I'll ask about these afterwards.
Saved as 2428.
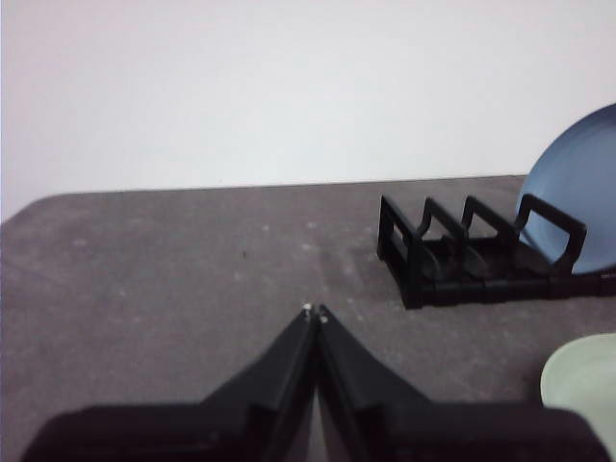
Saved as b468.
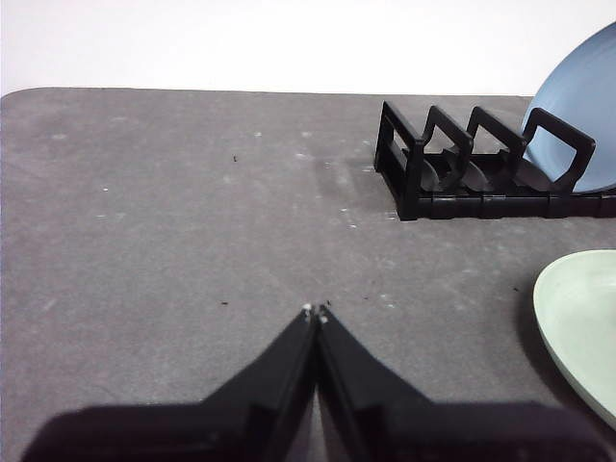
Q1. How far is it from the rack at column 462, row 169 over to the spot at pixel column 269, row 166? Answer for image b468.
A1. About 209 millimetres.

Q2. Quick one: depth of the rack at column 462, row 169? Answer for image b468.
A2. About 402 millimetres.

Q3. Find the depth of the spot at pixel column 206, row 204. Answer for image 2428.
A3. About 694 millimetres.

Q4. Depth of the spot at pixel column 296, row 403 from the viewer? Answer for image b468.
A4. About 94 millimetres.

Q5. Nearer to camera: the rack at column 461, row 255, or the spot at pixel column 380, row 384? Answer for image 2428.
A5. The spot at pixel column 380, row 384.

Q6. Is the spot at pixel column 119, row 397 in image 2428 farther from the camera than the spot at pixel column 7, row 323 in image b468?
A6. Yes.

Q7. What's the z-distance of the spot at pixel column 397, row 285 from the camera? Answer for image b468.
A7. About 334 millimetres.

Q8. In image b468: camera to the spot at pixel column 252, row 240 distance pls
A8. About 371 millimetres.

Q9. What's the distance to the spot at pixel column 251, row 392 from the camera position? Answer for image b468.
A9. About 82 millimetres.

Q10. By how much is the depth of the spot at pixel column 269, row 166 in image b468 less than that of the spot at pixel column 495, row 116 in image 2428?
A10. 302 millimetres.

